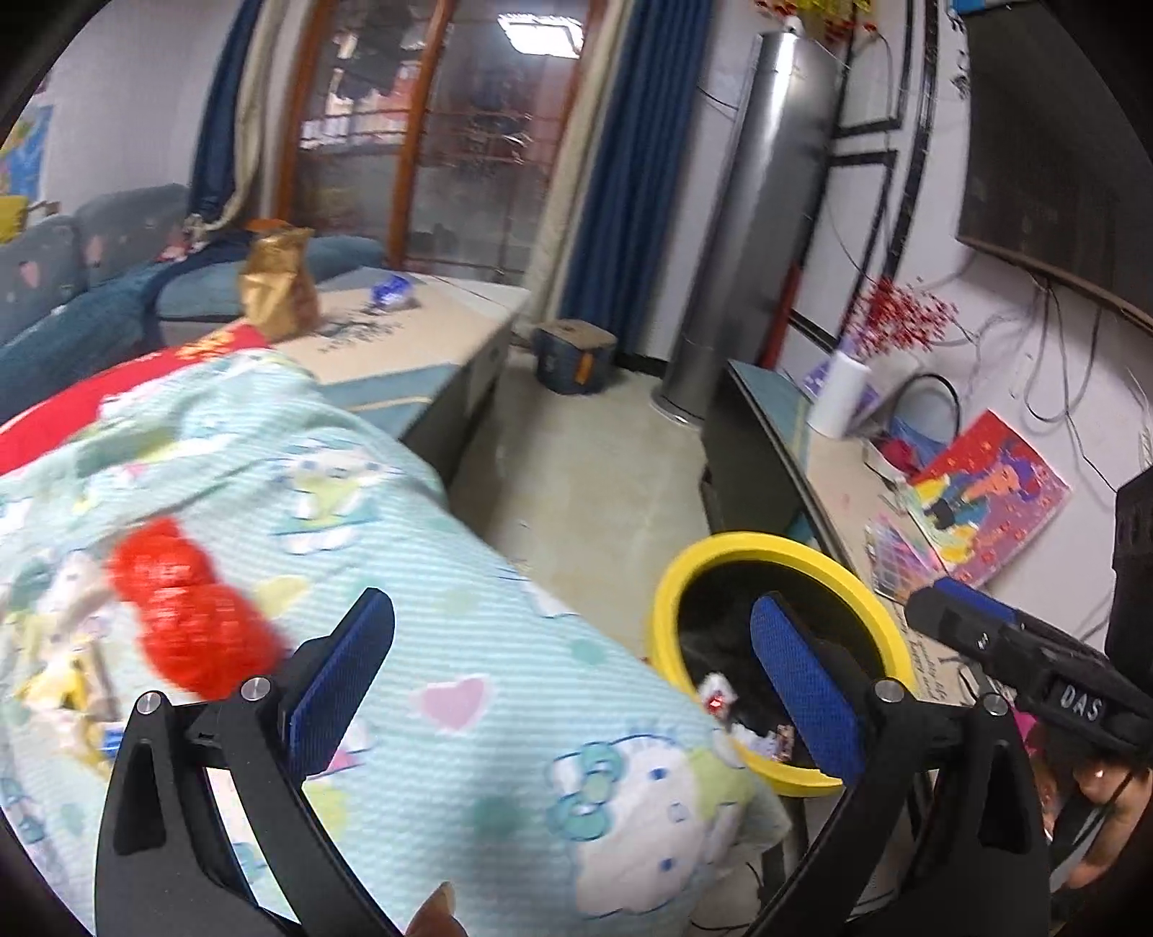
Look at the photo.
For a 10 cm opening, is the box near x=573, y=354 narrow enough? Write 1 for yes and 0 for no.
0
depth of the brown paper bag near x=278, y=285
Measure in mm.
725
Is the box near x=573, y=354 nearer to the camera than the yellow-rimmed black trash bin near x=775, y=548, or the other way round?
yellow-rimmed black trash bin
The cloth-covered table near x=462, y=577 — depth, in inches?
9.5
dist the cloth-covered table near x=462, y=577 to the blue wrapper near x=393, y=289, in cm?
108.4
